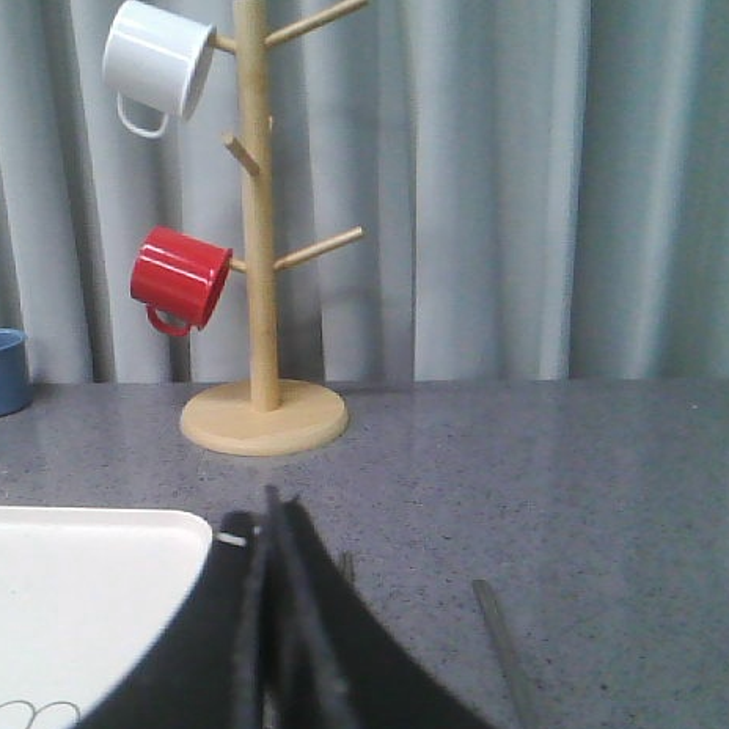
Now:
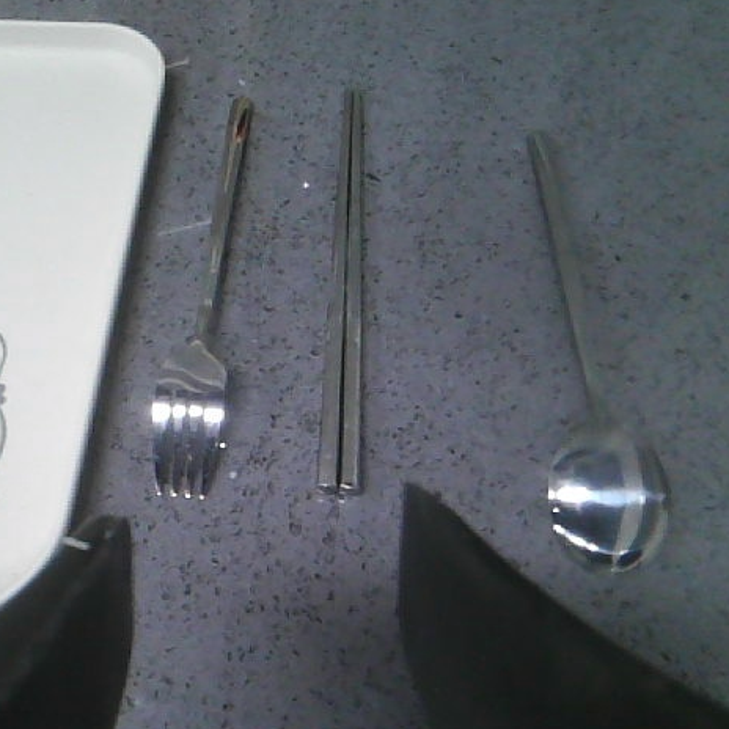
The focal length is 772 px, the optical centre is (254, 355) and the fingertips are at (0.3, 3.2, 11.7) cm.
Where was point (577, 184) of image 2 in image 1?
[512, 613]
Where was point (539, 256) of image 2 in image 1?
[489, 658]
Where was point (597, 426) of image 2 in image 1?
out of view
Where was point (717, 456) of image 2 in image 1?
out of view
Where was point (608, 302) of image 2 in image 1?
[545, 690]
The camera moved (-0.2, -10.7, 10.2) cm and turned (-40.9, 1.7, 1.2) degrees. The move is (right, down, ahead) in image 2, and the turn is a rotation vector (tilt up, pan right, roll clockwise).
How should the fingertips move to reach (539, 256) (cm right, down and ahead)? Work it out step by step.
Match in image 1: (489, 658)
Lens distortion: small
Corrected for the turn = (489, 658) rotated by (40.9, -1.7, -1.2) degrees = (461, 77)
Disparity in y = 77 - 256 = -179 px
Pixels from centre = 77 - 355 = -278 px
Depth = (focal length * move down - pixels from centre * move ahead) / disparity = (772 * (-10.7) - (-278) * 10.2) / (-179) = (-8260.4 - (-2835.6)) / (-179) = -5424.8 / (-179) = 30.3 cm
Right of the camera = (x - centre x) * depth / focal length = (539 - 254) * 30.3 / 772 = 11.2 cm
Down from the camera = (y - centre y) * depth / focal length = (256 - 355) * 30.3 / 772 = -3.9 cm
Offset = (right, down, depth) - fingertips = (11.2, -3.9, 30.3) - (0.3, 3.2, 11.7) = (10.9, -7.1, 18.6) cm
If I closed now, would that point be between the fingertips? no
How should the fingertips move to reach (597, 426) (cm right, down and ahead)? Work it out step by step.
Match in image 1: out of view, so can't triangulate
Estimated depth ~ 25.8 cm
Right of the camera = (x - centre x) * depth / focal length = (597 - 254) * 25.8 / 772 = 11.5 cm
Down from the camera = (y - centre y) * depth / focal length = (426 - 355) * 25.8 / 772 = 2.4 cm
Offset = (right, down, depth) - fingertips = (11.5, 2.4, 25.8) - (0.3, 3.2, 11.7) = (11.2, -0.8, 14.1) cm
If I closed now, would that point be between the fingertips? no
